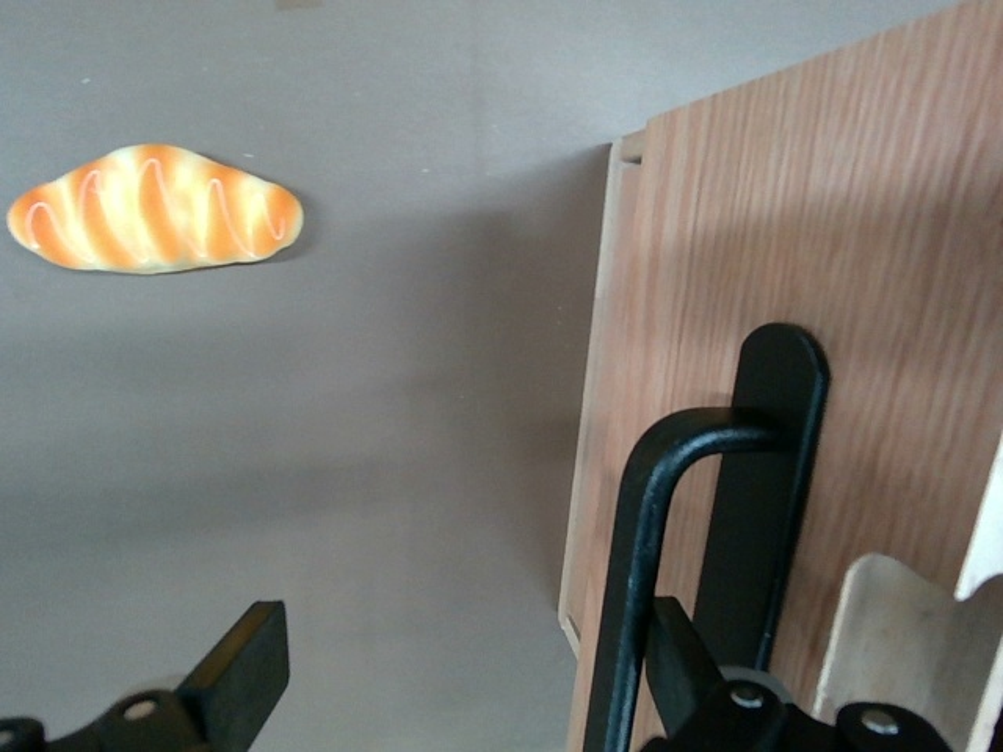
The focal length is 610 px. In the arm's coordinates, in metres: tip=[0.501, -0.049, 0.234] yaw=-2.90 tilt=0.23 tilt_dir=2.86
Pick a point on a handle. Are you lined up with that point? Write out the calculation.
Handle: pixel (635, 541)
Going straight down, the gripper lands at: (410, 369)
Gap right in the image ≈ 0.037 m
Gap up in the image ≈ 0.022 m, ignoring height (the point only appears below the landing spot because of the viewpoint)
Image right, in the arm's axes = (cos(yaw), sin(yaw)) = (cos(-2.90), sin(-2.90)) = (-0.971, -0.239)
Image up, in the arm's axes = (-sin(yaw), cos(yaw)) = (0.239, -0.971)
Move = gap right × image right + gap up × image up = 0.037 × (-0.971, -0.239) + 0.022 × (0.239, -0.971) = (-0.031, -0.030) m
New position = tip + move = (0.501, -0.049) + (-0.031, -0.030) = (0.470, -0.079) m
Length of the move = √((-0.031)² + (-0.030)²) = 0.043 m
Lined up (within 0.02 m)? 0.043 ≥ 0.02, so no
